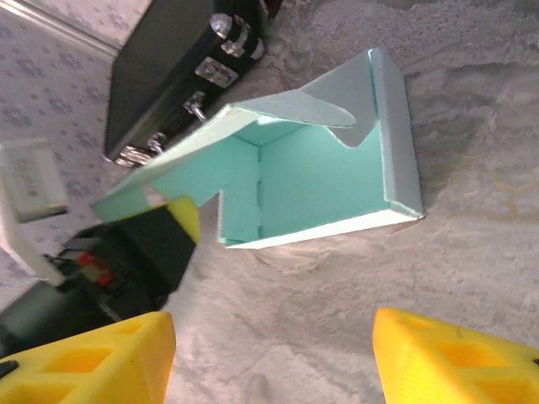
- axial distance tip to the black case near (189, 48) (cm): 30.7
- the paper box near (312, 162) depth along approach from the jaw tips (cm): 18.4
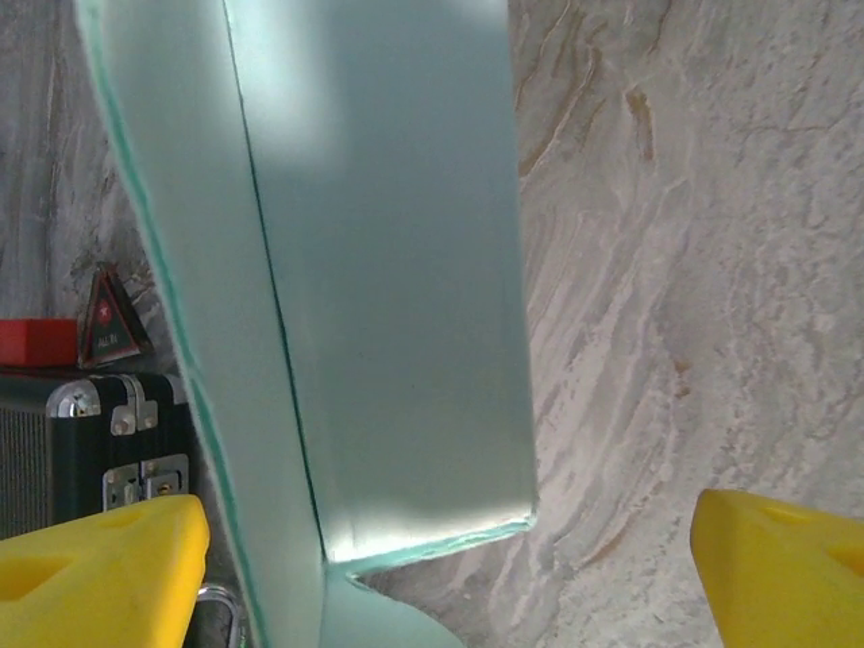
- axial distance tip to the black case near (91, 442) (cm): 11.5
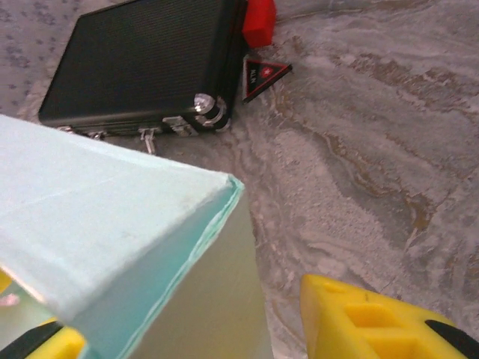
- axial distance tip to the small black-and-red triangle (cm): 30.6
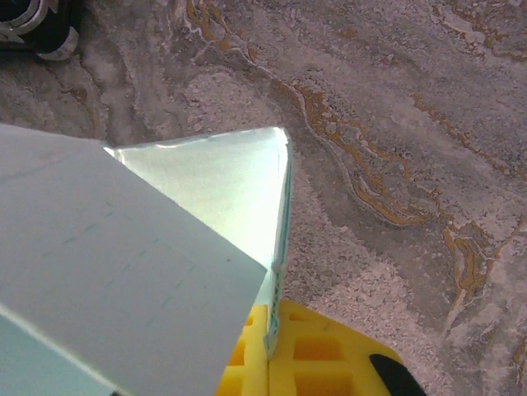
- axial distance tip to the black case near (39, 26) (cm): 8.6
